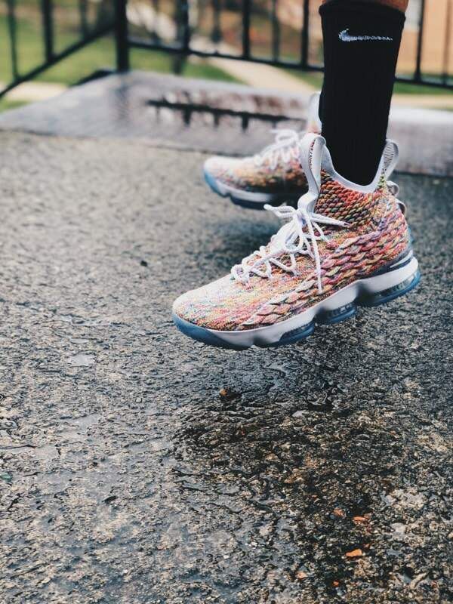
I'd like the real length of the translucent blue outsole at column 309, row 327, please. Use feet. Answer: 0.9 ft.
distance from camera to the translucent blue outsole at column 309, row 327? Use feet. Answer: 5.5 ft.
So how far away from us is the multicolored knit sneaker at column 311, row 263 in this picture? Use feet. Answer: 5.5 ft.
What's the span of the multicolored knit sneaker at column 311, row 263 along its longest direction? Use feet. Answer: 0.9 ft.
